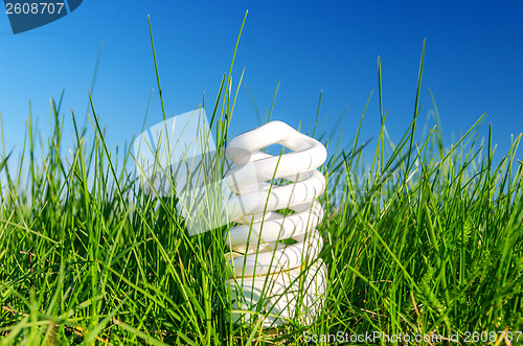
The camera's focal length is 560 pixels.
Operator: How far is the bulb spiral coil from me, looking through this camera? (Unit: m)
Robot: 0.261
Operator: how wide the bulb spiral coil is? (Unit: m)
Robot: 0.043
